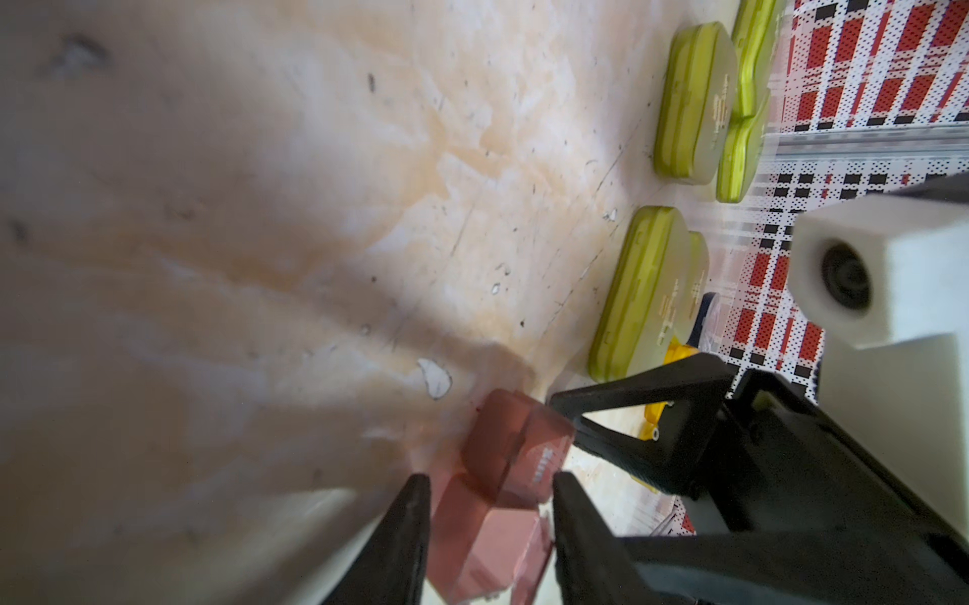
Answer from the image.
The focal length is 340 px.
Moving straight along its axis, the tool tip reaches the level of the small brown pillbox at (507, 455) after 1.1 cm.
